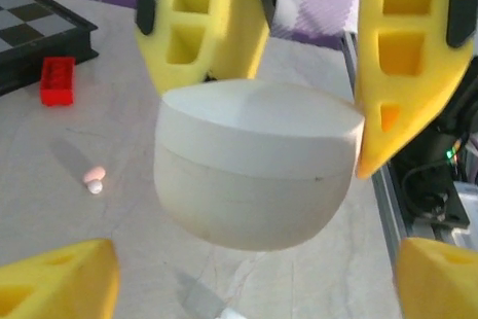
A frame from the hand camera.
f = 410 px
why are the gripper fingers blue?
They aren't blue, they're yellow.

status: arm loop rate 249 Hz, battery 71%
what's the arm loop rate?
The arm loop rate is 249 Hz.

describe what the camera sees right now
Yellow gripper fingers are around a white cup or bowl above a pale tabletop, with a red brick, a small pink and white item and the corner of a checkered board nearby.

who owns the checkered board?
Can't tell from the photo.

Estimate the red brick at (57, 80)'s real width, not how big it looks in the image. In inches, please.
1.4 inches

Between the object at (257, 170) and the object at (95, 175), how far is it? In inches, please.
13.2 inches

